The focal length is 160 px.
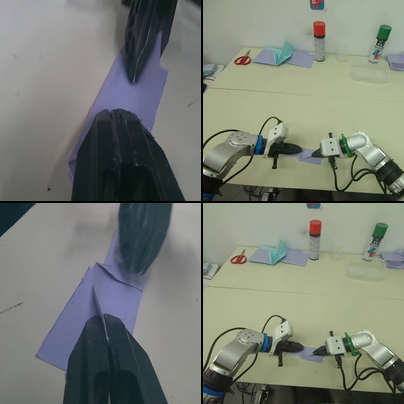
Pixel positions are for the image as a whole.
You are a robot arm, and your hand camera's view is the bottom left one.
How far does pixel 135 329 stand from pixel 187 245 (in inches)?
4.64

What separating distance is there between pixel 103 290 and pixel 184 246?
11.0 cm

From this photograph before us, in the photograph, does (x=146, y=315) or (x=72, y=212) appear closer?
(x=146, y=315)

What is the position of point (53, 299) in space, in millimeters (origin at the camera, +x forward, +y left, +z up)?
(110, 32, 3)

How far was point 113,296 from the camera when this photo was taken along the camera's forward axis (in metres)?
0.117

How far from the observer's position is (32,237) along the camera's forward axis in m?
0.138

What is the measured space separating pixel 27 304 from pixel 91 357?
0.217 feet

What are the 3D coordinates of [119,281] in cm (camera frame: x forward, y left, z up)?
(12.4, -1.4, 1.7)

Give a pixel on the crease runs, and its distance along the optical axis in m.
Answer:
(103, 319), 0.083 m

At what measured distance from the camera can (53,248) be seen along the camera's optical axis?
13.8cm

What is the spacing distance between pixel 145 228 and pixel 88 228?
7.0cm

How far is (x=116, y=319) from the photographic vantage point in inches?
3.32

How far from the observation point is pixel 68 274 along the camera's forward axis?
12.6cm

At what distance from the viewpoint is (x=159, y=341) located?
0.112 m

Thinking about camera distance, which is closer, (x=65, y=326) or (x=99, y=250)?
(x=65, y=326)

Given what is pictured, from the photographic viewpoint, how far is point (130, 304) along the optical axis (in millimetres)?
121

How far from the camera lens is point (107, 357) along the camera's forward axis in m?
0.065
